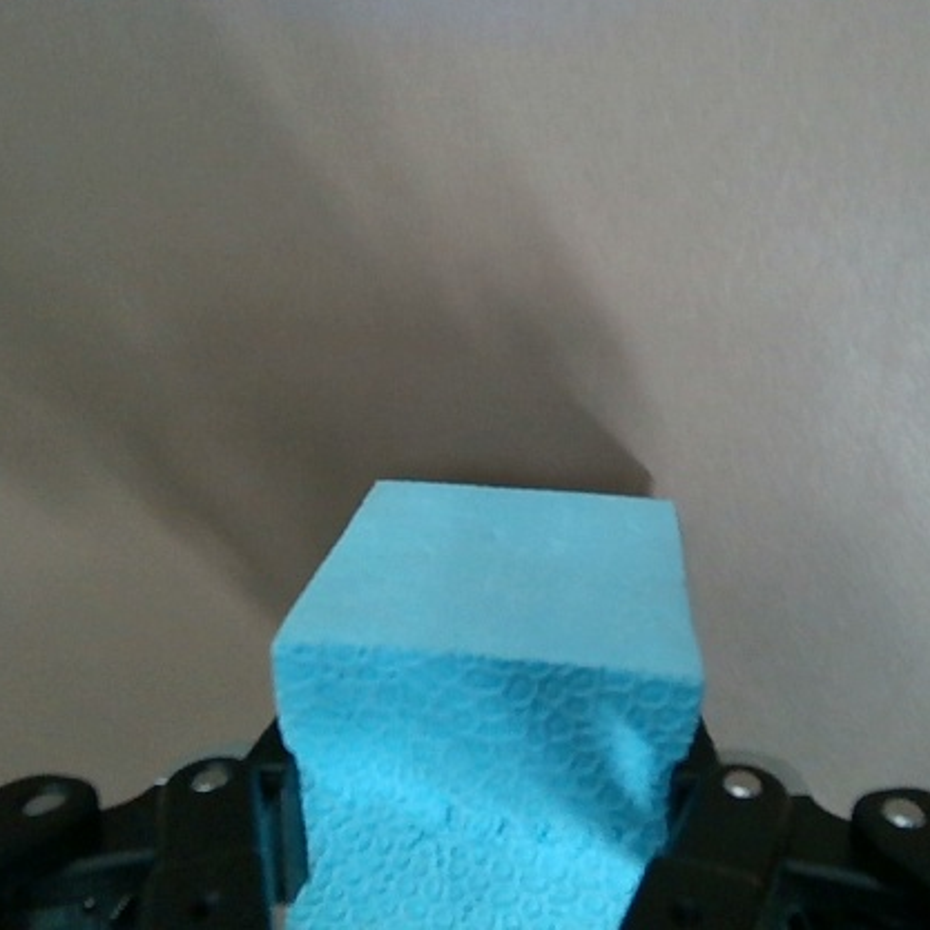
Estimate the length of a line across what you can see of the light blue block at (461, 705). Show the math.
Real size: about 5.6 cm
Edge pixels: (279, 703), (698, 709)
Size in the image = sqrt((698 - 279)^2 + (709 - 703)^2) = 419 px
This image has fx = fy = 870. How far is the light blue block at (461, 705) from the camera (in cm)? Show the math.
Distance = focal length * real size / size in the image = 870 * 5.6 / 419 = 11.6 cm
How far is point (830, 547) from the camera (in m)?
0.181
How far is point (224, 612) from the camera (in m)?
0.189
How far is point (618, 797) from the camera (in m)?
0.117
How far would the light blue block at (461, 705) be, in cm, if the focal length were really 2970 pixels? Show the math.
Distance = focal length * real size / size in the image = 2970 * 5.6 / 419 = 39.7 cm
